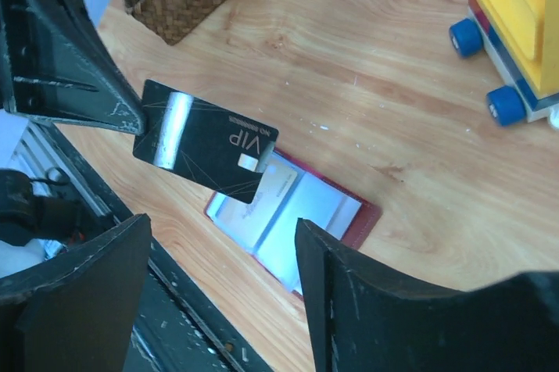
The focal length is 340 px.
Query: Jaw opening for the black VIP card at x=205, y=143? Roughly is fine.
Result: Approximately 5 cm
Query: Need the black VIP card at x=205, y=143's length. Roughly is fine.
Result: Approximately 8 cm
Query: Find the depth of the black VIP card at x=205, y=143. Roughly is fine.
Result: Approximately 20 cm
